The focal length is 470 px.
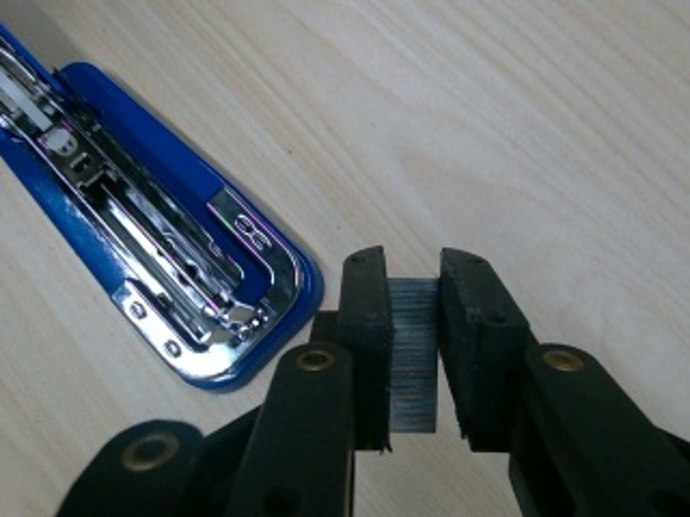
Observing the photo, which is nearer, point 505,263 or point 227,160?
point 505,263

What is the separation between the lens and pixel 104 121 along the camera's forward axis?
0.588 ft

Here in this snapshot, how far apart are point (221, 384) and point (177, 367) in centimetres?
1.5

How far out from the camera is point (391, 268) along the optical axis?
0.16 meters

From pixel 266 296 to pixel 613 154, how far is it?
0.431 feet

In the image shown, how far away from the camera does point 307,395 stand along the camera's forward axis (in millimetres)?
64

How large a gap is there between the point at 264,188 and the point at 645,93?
0.14 metres

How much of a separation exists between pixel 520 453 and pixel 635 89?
154 millimetres

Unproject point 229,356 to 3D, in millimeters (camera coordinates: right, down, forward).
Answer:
(-37, 32, 154)

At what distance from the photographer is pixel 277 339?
156 mm

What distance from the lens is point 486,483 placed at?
147 millimetres

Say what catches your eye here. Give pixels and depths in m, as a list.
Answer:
- stapler [175,268]: 0.159 m

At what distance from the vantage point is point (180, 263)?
15.9cm

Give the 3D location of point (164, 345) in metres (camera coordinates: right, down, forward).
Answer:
(-0.058, 0.029, 0.156)

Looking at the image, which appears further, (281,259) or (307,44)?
(307,44)

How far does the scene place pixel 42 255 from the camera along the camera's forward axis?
0.18 metres

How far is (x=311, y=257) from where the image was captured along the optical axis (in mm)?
168

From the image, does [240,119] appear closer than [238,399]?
No
